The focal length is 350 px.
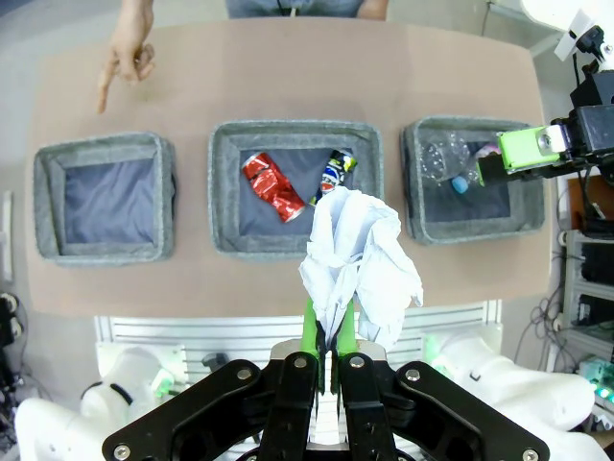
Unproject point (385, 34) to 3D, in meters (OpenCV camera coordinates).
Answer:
(0.155, -0.419, 0.637)

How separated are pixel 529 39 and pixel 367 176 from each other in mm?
1828

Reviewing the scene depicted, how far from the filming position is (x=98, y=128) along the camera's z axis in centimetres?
60.0

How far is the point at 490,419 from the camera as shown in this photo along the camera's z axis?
0.268 ft

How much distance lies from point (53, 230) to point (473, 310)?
0.98m

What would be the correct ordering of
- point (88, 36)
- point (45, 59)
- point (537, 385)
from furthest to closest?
point (88, 36), point (45, 59), point (537, 385)

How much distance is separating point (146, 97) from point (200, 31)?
0.580 feet

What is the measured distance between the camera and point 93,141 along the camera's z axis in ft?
1.74

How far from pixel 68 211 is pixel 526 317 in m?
2.03

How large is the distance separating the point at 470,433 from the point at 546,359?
2174 mm

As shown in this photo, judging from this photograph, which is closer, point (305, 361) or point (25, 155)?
point (305, 361)

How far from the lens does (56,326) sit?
146.1 cm

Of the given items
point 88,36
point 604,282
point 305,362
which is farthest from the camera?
point 88,36

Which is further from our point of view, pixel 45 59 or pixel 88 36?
pixel 88 36

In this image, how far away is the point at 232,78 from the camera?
61.9 cm

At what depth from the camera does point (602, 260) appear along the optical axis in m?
1.32

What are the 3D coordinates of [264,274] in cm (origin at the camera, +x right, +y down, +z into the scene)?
(-8.5, 7.2, 63.7)

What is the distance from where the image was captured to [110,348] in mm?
748

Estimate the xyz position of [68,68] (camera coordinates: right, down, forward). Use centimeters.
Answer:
(-54.6, -37.5, 58.7)

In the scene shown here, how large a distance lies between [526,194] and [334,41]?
1.671ft

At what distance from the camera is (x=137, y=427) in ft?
0.26

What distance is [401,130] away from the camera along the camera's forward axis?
2.125 feet

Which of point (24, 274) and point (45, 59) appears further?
point (24, 274)
